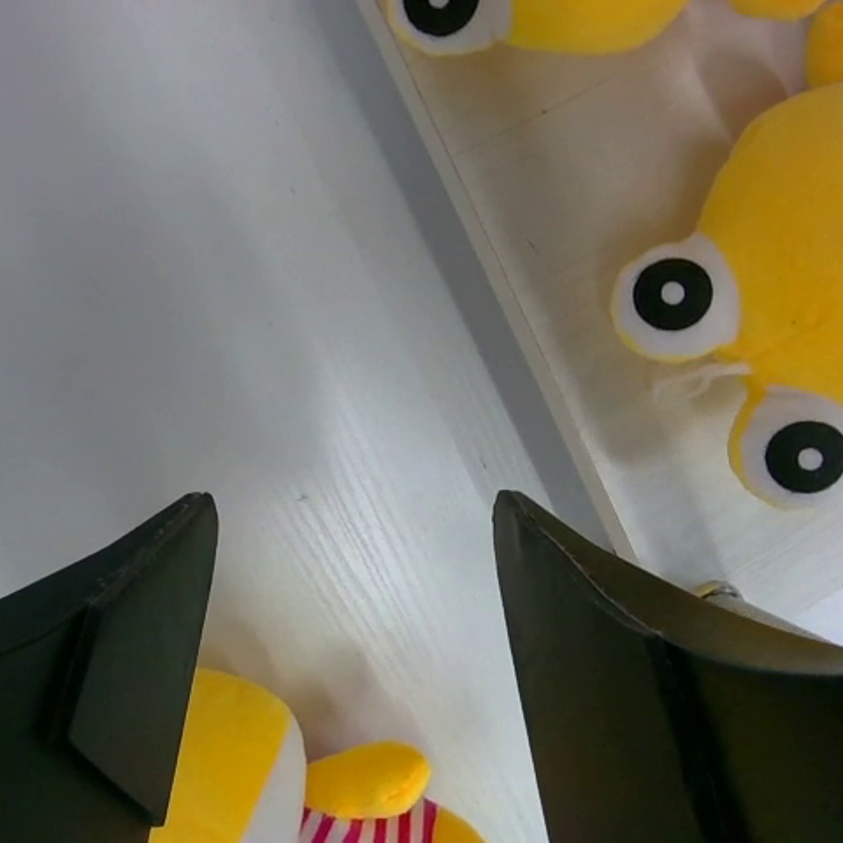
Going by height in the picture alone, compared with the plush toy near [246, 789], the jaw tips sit higher.
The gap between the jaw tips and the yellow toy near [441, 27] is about 17.2 centimeters.
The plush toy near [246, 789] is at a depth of 24.3 centimeters.
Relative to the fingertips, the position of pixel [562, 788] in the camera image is lower.
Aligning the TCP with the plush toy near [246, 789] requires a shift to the left.
